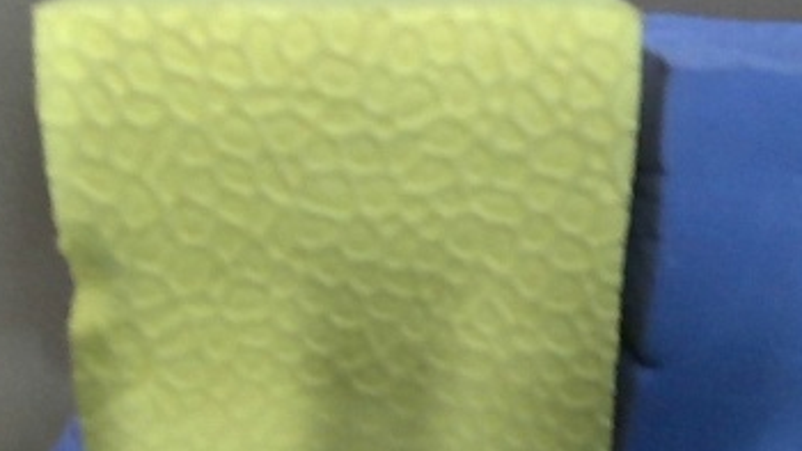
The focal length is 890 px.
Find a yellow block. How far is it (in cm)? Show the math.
Position in the image: (337, 234)
Endpoints: (58, 244), (626, 236)
Size in pixels = √((626 − 58)² + (244 − 236)²) = 568 px
Actual size ≈ 5.7 cm
Distance from the camera = focal length × actual size / size in pixels = 890 × 5.7 / 568 = 8.9 cm
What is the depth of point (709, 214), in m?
0.092
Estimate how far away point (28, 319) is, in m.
0.160
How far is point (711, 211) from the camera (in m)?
0.092
